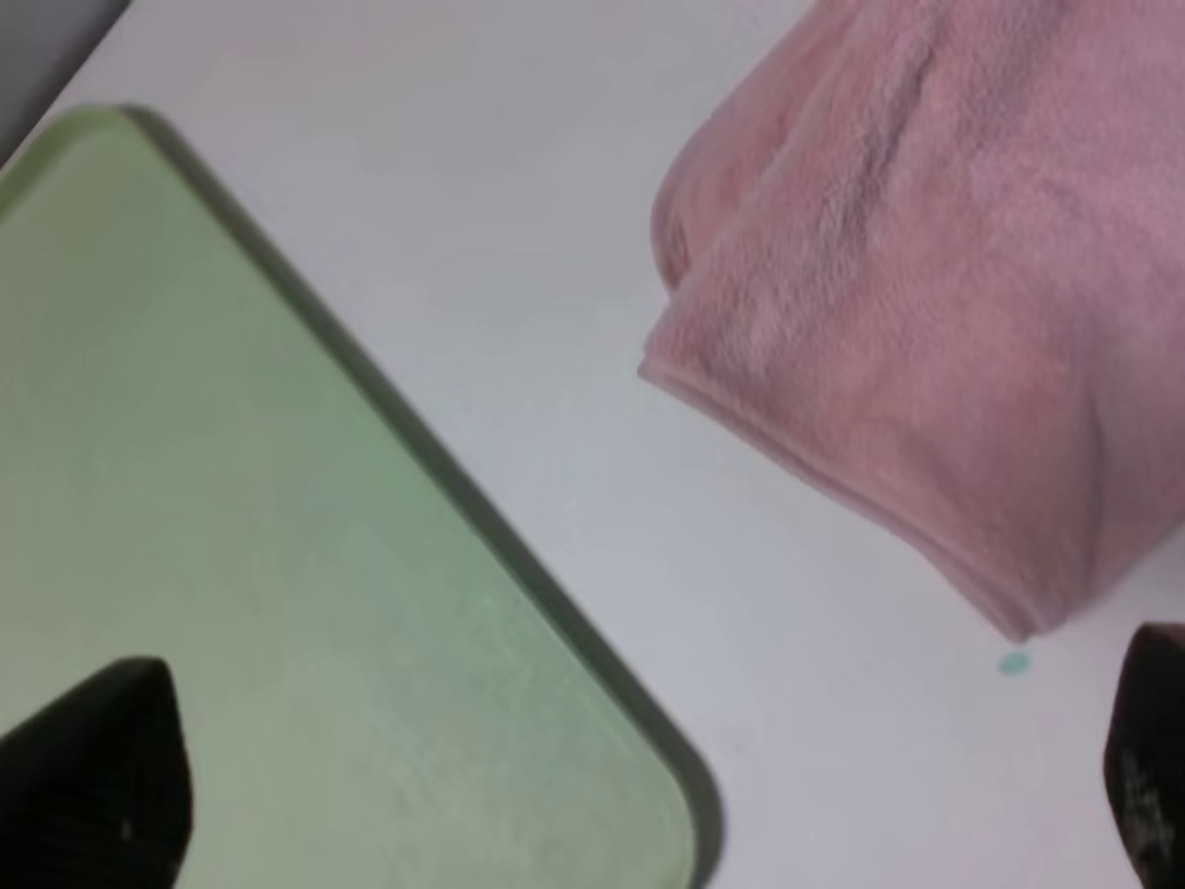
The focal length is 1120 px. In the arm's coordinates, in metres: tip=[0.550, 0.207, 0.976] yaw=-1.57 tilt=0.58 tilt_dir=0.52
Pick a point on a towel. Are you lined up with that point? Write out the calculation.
Towel: at (919, 232)
Going straight down, the gripper lands at: (850, 612)
Gap right in the image ~ 0.026 m
Gap up in the image ~ 0.111 m
Image right, in the arm's axes = (cos(yaw), sin(yaw)) = (cos(-1.57), sin(-1.57)) = (0.001, -1.000)
Image up, in the arm's axes = (-sin(yaw), cos(yaw)) = (1.000, 0.001)
Move = gap right * image right + gap up * image up = 0.026 * (0.001, -1.000) + 0.111 * (1.000, 0.001) = (0.111, -0.026) m
Goal = tip + move = (0.550, 0.207) + (0.111, -0.026) = (0.661, 0.181) m
Distance to move = sqrt(0.111**2 + (-0.026)**2) = 0.114 m
Lined up (within 0.02 m)? 0.114 >= 0.02, so no
